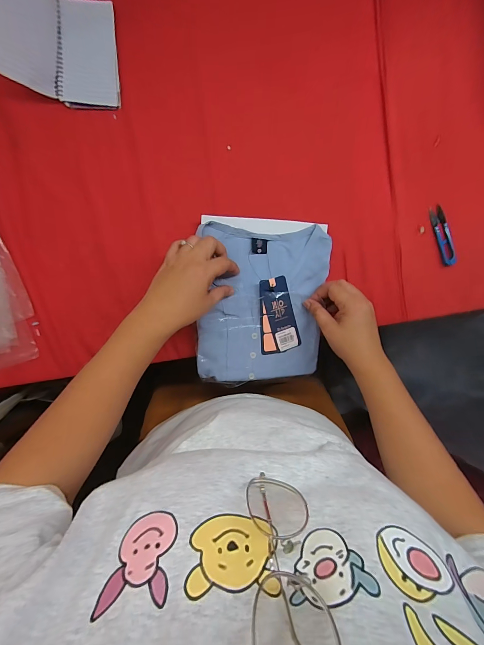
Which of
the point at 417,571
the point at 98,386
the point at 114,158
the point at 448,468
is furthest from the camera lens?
the point at 114,158

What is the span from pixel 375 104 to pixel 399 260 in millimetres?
247

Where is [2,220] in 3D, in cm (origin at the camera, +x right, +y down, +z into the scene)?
(-36.5, -15.6, 44.4)

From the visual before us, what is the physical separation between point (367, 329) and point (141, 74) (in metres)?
0.502

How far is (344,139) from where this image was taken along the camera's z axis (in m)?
0.460

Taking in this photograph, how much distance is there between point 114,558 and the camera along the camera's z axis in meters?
0.185

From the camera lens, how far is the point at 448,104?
1.553 ft

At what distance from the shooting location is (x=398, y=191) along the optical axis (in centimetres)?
48.3

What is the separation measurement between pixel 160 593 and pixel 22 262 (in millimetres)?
483

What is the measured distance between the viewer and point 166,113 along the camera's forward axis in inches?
17.54

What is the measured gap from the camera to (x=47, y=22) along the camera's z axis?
1.315ft

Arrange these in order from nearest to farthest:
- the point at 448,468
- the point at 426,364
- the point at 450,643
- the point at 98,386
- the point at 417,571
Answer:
the point at 450,643 → the point at 417,571 → the point at 98,386 → the point at 448,468 → the point at 426,364

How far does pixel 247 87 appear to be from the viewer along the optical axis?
17.31 inches

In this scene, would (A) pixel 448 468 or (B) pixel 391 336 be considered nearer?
(A) pixel 448 468

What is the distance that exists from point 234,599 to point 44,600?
0.109 meters

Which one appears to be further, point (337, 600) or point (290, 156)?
point (290, 156)

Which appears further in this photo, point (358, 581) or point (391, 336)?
point (391, 336)

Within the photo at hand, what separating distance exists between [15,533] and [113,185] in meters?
0.437

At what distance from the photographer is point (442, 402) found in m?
0.806

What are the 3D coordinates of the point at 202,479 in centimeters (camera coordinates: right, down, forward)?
(-3.2, 12.6, 23.3)

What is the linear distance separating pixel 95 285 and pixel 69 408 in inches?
9.00

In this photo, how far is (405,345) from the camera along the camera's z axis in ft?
2.737

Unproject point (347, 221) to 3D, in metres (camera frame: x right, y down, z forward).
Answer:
(0.177, -0.169, 0.489)
